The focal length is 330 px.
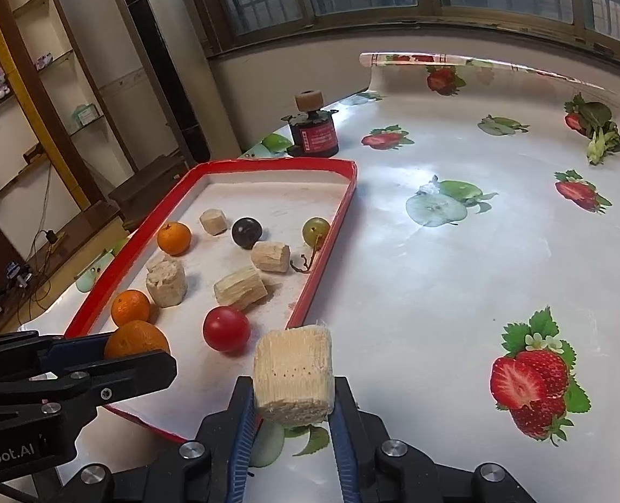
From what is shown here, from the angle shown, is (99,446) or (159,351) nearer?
(159,351)

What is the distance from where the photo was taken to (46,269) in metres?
1.350

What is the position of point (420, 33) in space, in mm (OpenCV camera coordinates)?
(462, -923, 1116)

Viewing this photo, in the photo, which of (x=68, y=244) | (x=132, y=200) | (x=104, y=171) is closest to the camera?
(x=132, y=200)

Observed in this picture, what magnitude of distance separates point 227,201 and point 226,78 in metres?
1.928

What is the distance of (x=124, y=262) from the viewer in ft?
0.990

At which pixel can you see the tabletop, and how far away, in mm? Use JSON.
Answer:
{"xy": [469, 281], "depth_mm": 229}

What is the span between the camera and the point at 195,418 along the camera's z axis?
0.611ft

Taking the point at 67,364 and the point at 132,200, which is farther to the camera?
the point at 132,200

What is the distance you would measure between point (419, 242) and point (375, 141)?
225mm

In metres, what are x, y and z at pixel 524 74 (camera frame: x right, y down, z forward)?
(0.372, -0.324, 0.431)

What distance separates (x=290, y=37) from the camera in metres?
1.490

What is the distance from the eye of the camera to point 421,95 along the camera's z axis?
0.558 metres

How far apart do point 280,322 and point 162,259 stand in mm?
130

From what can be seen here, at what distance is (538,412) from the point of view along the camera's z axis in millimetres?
144

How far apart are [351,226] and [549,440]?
23.8cm

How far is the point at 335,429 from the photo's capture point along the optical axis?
0.093 metres

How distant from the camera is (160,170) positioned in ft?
4.790
